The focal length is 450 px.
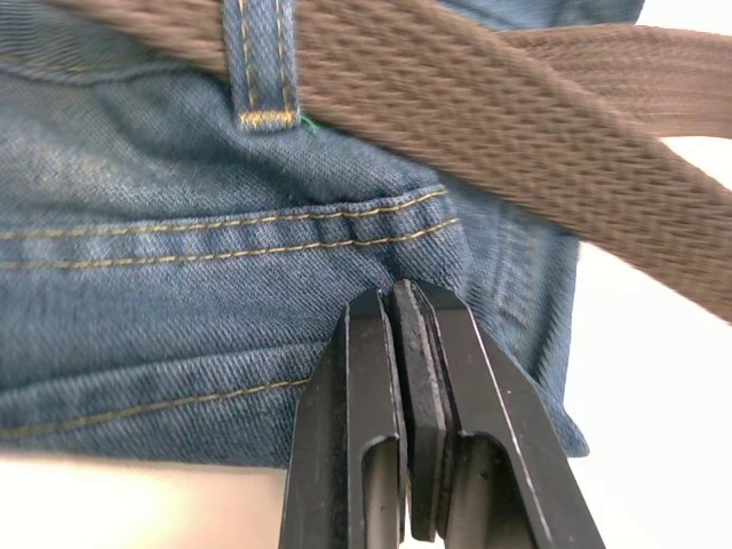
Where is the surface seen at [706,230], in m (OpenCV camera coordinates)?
(0.085, -0.010, 0.110)

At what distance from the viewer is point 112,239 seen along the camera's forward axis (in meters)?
0.088

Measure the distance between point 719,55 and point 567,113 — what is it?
0.071 metres

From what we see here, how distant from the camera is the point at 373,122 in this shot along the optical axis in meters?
0.096

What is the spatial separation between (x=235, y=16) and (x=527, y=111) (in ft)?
0.207

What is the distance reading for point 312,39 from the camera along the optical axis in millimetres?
84

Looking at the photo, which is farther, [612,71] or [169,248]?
[612,71]

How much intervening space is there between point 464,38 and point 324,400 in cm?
7.5

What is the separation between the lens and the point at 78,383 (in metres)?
0.077

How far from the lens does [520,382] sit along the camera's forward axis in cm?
6.5

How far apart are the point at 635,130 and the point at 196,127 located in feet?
0.320

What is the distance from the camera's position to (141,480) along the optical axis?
8.0cm

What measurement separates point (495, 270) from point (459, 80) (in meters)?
0.044

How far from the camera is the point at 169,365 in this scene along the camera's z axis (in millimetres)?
82

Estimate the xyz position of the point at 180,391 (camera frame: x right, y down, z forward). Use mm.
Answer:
(-34, 22, 80)

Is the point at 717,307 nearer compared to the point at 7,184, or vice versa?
the point at 7,184

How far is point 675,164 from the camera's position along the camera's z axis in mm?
105

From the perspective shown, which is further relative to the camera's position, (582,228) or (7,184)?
(582,228)

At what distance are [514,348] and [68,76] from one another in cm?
11.4

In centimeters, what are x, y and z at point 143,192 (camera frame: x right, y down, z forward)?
(-4.5, -1.6, 9.0)

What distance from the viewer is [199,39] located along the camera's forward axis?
79 mm
